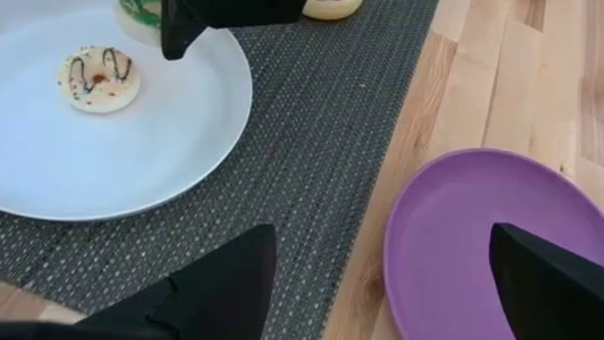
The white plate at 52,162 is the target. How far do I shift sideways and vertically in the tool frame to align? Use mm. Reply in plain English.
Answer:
To line the gripper up with the white plate at 52,162 in its own frame, it should move 190 mm left and 27 mm down.
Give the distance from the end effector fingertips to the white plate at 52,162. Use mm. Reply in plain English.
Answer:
Right now, the white plate at 52,162 is 242 mm from the gripper tips.
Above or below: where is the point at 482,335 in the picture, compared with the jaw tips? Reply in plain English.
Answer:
The point at 482,335 appears below the jaw tips in the picture.
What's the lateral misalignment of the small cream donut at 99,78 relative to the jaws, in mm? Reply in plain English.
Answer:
In the left-right direction, the small cream donut at 99,78 is displaced from the claw by 170 mm left.
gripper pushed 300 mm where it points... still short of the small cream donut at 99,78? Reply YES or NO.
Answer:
NO.
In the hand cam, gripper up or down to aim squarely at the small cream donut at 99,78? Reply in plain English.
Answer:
Going by the hand-eye camera, the hand must shift toward the small cream donut at 99,78 up.
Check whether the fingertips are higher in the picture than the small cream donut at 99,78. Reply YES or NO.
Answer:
NO.
